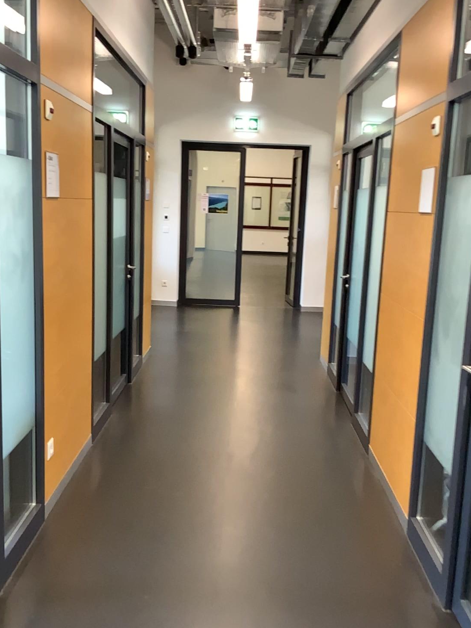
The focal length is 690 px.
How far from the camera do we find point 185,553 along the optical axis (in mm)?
3099

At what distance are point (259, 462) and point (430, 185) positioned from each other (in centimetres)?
192

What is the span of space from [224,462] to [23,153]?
2129 mm

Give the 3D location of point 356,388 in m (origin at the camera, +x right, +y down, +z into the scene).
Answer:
(0.88, 0.54, 4.98)

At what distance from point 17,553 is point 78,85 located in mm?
2276

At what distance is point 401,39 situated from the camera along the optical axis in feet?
12.1

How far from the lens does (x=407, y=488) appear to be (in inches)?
135

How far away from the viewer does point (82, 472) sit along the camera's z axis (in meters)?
3.92

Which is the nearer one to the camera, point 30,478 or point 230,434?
point 30,478

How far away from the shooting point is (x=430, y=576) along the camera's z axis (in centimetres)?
294

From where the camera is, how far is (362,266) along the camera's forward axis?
4892 millimetres

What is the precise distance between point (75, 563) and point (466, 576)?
1.63 m

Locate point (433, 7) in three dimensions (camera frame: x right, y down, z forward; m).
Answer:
(0.97, -1.49, 3.34)

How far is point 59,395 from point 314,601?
5.77ft

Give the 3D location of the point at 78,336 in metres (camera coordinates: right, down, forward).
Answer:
(-0.89, 0.13, 3.89)

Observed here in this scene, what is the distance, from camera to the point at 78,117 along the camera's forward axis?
11.7ft

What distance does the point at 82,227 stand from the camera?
3773 millimetres

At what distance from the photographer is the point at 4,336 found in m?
2.85

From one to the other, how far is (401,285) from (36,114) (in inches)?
79.6
